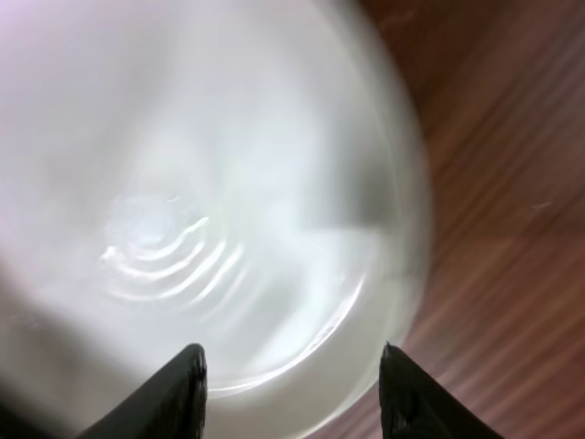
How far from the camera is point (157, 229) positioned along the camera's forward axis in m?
0.14

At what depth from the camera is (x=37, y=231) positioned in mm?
149

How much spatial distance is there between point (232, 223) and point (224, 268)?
17mm

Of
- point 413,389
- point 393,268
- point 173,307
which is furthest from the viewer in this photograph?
point 173,307

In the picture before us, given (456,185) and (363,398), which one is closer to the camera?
(456,185)

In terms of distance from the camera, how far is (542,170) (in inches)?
4.36

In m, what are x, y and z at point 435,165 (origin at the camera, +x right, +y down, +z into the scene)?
(0.042, -0.016, 0.116)

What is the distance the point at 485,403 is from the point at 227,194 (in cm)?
11.6

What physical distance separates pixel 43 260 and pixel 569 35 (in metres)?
0.19

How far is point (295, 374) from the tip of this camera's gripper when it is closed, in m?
0.06

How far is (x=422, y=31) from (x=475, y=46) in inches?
0.58

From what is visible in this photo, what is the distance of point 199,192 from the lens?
132mm

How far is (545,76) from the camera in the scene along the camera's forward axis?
0.10m

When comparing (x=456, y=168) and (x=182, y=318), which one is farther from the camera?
(x=182, y=318)

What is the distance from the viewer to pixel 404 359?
8.3cm

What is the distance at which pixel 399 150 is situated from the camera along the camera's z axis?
117 millimetres

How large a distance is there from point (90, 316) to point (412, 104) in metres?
0.14

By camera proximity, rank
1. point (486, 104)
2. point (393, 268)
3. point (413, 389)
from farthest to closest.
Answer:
point (393, 268) → point (486, 104) → point (413, 389)

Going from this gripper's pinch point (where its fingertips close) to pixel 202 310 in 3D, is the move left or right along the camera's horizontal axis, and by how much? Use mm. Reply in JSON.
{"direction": "left", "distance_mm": 33}

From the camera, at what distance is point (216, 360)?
0.15m

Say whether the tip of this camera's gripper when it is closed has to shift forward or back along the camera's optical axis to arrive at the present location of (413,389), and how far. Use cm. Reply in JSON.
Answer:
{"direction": "back", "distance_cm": 2.5}

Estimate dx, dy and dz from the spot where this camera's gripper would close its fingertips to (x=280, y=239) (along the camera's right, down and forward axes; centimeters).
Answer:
(-0.4, -2.8, 3.7)

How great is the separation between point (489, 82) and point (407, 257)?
56mm

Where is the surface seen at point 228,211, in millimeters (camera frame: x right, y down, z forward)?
(-21, -3, 132)

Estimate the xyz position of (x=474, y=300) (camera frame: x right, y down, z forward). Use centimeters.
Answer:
(5.9, 2.6, 12.7)

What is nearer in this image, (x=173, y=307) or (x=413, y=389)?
(x=413, y=389)

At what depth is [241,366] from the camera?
0.15 m
